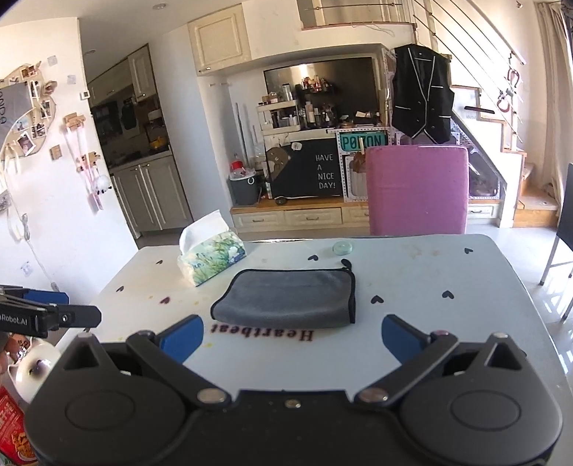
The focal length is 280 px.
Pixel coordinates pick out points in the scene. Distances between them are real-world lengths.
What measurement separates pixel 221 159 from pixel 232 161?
0.177 meters

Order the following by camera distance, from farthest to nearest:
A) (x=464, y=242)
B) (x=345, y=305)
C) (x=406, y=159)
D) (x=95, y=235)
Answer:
1. (x=406, y=159)
2. (x=95, y=235)
3. (x=464, y=242)
4. (x=345, y=305)

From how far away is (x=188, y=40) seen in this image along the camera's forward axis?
1687 mm

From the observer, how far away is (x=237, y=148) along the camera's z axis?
2.530 meters

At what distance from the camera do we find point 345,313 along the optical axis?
1.560 ft

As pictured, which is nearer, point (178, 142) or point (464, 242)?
point (464, 242)

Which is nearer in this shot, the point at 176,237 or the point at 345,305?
the point at 345,305

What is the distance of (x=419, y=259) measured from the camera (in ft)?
2.014

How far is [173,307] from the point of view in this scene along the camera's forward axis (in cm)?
62.1

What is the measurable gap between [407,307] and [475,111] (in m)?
1.829

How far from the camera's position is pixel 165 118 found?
6.872ft

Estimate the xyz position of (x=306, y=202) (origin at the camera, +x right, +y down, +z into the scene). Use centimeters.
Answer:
(16.3, -25.8, 228.9)

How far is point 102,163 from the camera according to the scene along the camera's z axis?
1.158m

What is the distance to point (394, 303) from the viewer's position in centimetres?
51.0

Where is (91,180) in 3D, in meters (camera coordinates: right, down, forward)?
(-0.961, -0.273, 1.088)

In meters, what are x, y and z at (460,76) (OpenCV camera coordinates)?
(1.214, -1.134, 1.420)

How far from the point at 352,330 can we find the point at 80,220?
1261mm

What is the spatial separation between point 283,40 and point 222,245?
1.644 m

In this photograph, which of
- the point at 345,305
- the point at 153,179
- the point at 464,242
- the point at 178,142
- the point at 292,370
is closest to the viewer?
the point at 292,370

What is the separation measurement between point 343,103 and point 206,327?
2154 mm

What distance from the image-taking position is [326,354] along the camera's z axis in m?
0.438

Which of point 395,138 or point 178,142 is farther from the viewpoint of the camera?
point 178,142

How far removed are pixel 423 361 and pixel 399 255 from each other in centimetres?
63.0
